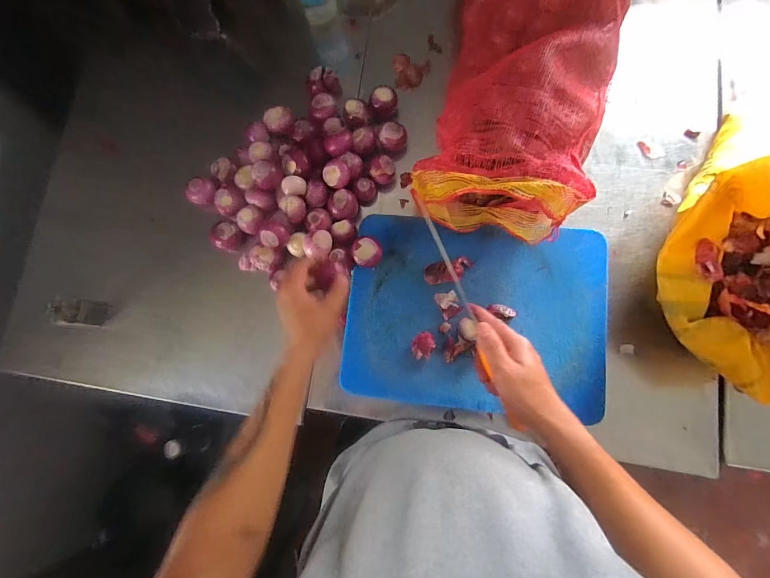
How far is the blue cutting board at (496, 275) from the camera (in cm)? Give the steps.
Edge pixels: (346, 319), (607, 319)
Actual span: about 40.9 cm
Apparent span = 607 - 346 = 261 px
Focal length: about 360 px
Depth = focal length * actual span / apparent span = 360 * 40.9 / 261 = 56.4 cm
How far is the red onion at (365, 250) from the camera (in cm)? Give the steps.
Edge pixels: (351, 252), (382, 252)
Actual span: about 4.9 cm
Apparent span = 382 - 351 = 31 px
Depth = focal length * actual span / apparent span = 360 * 4.9 / 31 = 56.9 cm
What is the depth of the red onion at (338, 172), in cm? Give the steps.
Edge pixels: (336, 159), (336, 189)
Actual span: about 5.1 cm
Apparent span = 189 - 159 = 30 px
Depth = focal length * actual span / apparent span = 360 * 5.1 / 30 = 61.2 cm
